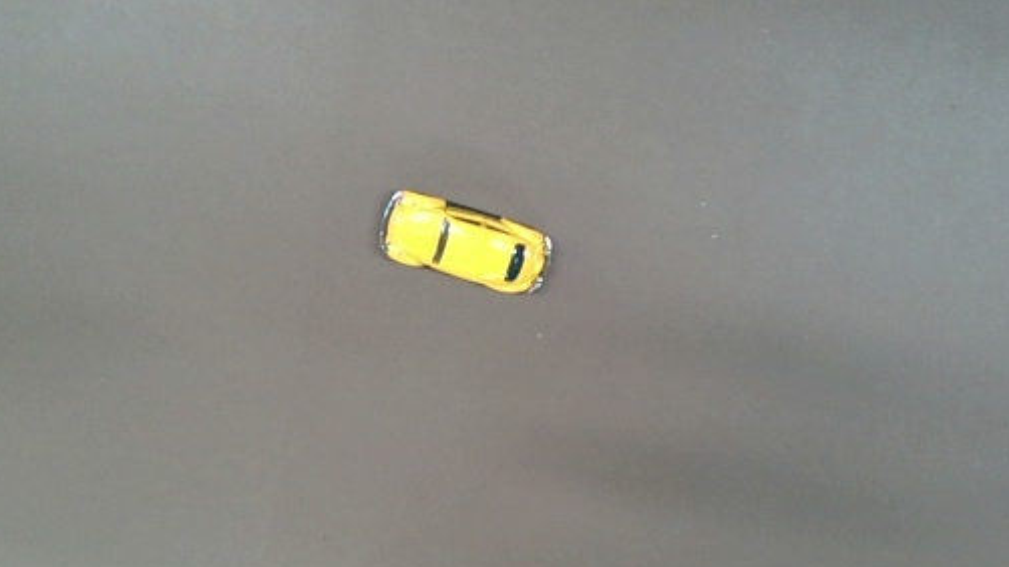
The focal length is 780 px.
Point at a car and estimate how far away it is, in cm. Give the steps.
Pixel: (467, 242)
Endpoints: (380, 220), (547, 267)
Apparent size = sqrt((547 - 380)^2 + (267 - 220)^2) = 173 px
Real size: about 11.4 cm
Distance = focal length * real size / apparent size = 780 * 11.4 / 173 = 51.4 cm
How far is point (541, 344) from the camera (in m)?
0.55
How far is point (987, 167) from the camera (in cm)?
49.8
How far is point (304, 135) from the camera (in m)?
0.51
